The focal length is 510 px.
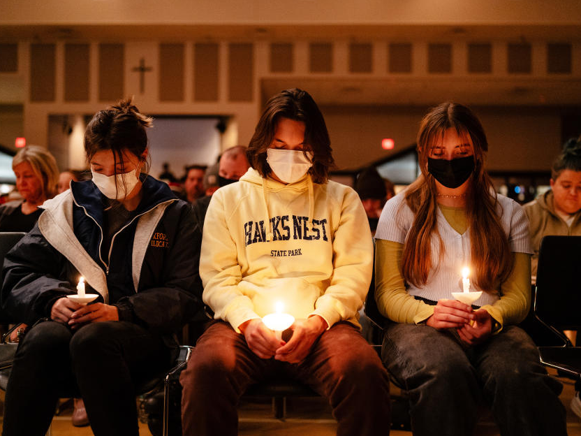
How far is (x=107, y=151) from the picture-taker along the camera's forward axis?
206 cm

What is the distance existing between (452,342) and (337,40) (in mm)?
8305

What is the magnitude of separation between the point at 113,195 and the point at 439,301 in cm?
136

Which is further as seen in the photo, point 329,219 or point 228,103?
point 228,103

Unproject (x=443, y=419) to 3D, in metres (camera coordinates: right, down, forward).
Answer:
(0.47, 0.63, 1.59)

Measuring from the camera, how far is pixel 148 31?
29.5ft

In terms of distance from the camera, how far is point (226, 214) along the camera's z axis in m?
2.08

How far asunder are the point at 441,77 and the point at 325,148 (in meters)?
8.01

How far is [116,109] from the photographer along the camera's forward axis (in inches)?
82.9

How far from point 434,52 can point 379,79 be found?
1084mm

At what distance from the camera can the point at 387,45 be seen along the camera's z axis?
9.29 meters

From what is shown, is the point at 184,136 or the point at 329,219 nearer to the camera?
the point at 329,219

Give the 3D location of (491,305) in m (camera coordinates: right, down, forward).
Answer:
(0.78, 0.34, 1.98)

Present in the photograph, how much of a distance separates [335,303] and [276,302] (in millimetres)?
224

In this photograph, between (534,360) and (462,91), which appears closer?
(534,360)

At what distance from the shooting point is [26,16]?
869 cm

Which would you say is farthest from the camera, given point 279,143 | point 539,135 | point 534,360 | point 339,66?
point 539,135

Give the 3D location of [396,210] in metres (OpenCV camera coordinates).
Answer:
(0.46, -0.03, 2.20)

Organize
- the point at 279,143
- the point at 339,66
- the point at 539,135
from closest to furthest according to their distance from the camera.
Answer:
the point at 279,143 < the point at 339,66 < the point at 539,135

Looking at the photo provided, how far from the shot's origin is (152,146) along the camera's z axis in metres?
12.4

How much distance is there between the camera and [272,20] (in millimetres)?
8566

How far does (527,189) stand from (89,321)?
11.6 metres

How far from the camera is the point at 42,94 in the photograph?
951cm
